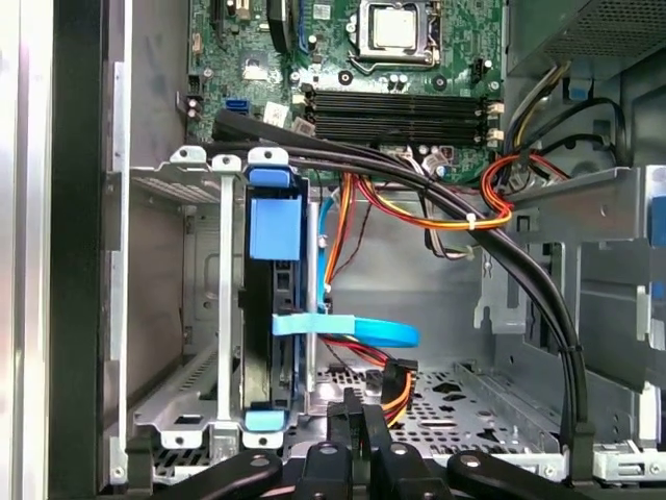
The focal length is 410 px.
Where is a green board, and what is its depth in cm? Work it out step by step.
Location: (251, 72)
Endpoints: (189, 70), (500, 70)
Span in pixels = 500 - 189 = 311 px
True span ~ 24.3 cm
Depth = focal length * true span / span in pixels = 410 * 24.3 / 311 = 32.0 cm
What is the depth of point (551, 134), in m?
0.336
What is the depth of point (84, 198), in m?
0.157
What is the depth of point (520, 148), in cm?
31.0
